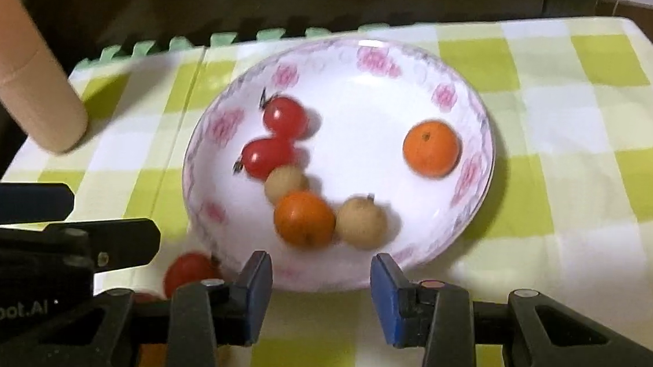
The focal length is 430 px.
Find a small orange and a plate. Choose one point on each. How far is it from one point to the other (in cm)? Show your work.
Small orange: pixel (429, 146), depth ≈ 23.3 cm
Plate: pixel (365, 94), depth ≈ 29.4 cm
Difference across the image ≈ 4.8 cm
Depth difference = 29.4 - 23.3 = 6.1 cm
Distance = √(difference across the image² + depth difference²) = √(4.8² + 6.1²) = 7.8 cm
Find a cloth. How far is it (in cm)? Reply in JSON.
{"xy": [609, 209], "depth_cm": 21.5}
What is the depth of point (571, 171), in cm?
23.7
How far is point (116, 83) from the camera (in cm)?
37.6
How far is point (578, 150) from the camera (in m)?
0.243
